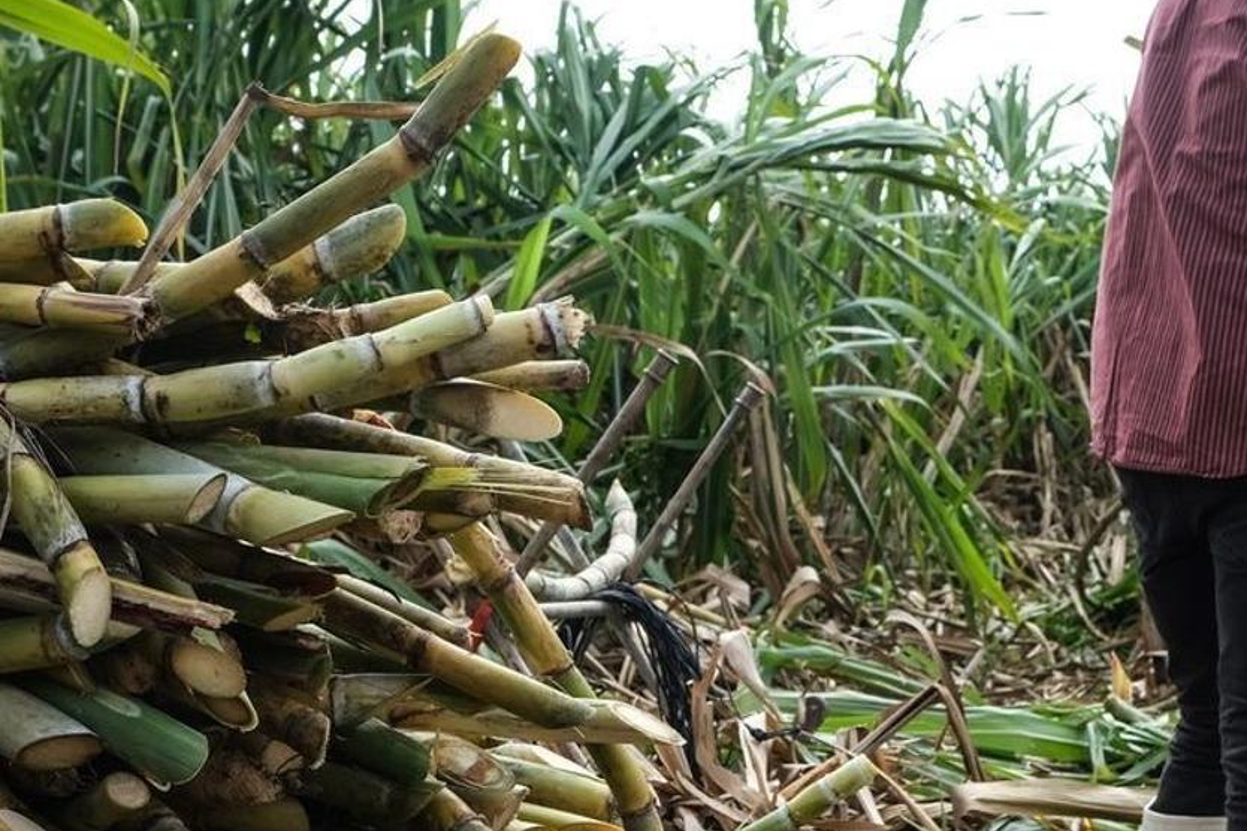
est. distance the spot at x=449, y=733 to the cut sugarcane stalk at x=340, y=184: 0.46 metres
line length the spot at x=250, y=308 to the spot at x=263, y=340: 0.04 metres
depth to the cut sugarcane stalk at x=340, y=184: 2.11 metres
the spot at x=449, y=733 z-depth: 2.21 metres
